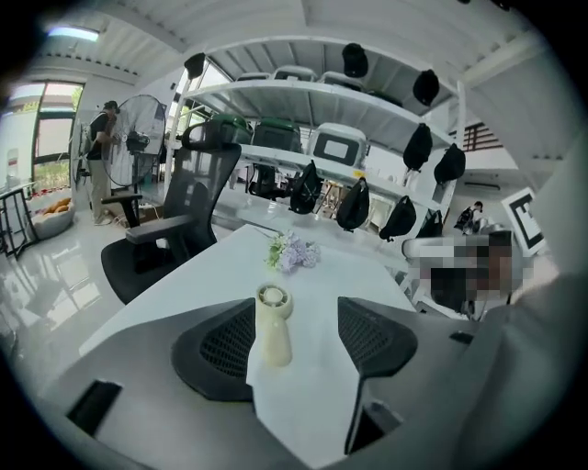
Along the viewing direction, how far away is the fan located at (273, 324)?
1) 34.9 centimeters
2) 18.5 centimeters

2) 18.5 centimeters

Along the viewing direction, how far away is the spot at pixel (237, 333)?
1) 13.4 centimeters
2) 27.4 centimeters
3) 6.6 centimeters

3) 6.6 centimeters

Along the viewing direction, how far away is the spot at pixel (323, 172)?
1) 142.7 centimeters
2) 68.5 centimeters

2) 68.5 centimeters

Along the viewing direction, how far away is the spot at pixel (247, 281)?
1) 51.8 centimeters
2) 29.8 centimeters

2) 29.8 centimeters

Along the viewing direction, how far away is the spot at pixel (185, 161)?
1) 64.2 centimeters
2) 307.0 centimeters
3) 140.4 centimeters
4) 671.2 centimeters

1) 64.2 centimeters

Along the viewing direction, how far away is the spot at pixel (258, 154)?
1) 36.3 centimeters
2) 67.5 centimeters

2) 67.5 centimeters

